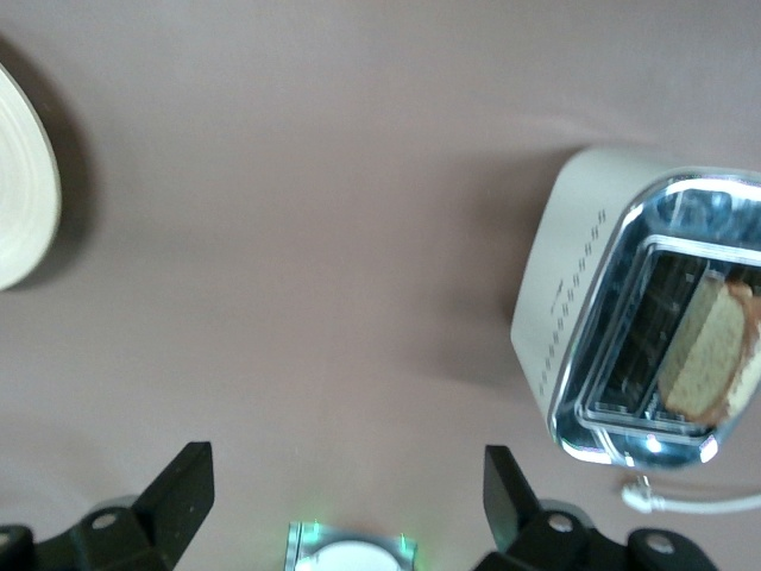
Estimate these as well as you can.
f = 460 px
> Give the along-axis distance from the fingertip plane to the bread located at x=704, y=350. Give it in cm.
17.5 cm.
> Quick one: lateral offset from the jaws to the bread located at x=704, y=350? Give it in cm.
25.3 cm right or so.
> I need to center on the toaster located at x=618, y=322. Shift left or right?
right
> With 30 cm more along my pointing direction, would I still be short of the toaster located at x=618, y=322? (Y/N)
N
